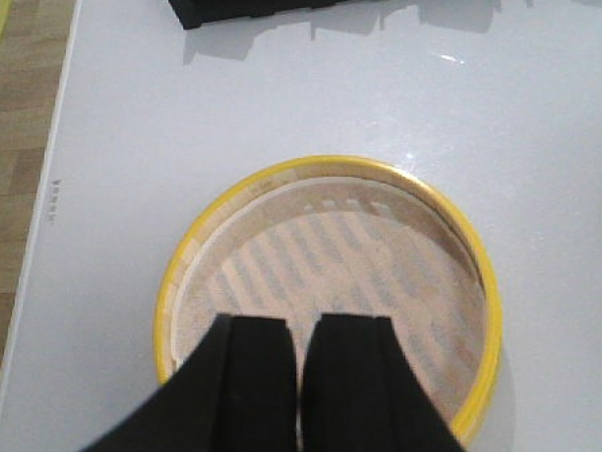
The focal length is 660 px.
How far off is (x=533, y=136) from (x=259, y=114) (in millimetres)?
225

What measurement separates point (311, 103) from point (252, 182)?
126 millimetres

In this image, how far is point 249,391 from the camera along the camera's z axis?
0.093 metres

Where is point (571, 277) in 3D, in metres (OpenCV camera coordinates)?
(0.183, 0.034, 0.448)

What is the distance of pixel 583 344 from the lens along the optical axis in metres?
0.429

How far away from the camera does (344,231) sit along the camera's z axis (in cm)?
47.5

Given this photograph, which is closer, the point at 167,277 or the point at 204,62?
the point at 167,277

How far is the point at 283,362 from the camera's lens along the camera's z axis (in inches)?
3.94

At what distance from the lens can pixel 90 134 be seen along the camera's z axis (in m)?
0.602

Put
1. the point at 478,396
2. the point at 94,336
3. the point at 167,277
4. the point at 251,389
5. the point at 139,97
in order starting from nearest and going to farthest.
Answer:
1. the point at 251,389
2. the point at 478,396
3. the point at 167,277
4. the point at 94,336
5. the point at 139,97

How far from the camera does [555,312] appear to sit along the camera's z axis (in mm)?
442

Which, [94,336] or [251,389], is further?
[94,336]

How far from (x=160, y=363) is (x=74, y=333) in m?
0.130

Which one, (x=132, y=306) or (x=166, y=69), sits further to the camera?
(x=166, y=69)

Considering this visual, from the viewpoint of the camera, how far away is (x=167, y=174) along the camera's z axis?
56.4cm

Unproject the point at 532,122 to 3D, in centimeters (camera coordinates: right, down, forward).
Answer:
(17.6, -7.9, 50.3)

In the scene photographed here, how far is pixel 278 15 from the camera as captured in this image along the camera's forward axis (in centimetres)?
61.0

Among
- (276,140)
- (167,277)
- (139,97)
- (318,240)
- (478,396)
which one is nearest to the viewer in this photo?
(478,396)

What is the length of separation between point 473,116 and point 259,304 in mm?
222

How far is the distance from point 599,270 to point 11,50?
80.19 inches

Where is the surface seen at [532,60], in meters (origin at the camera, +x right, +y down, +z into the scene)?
(0.184, -0.132, 0.525)

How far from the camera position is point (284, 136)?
55.2cm

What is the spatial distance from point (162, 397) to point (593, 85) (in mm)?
497
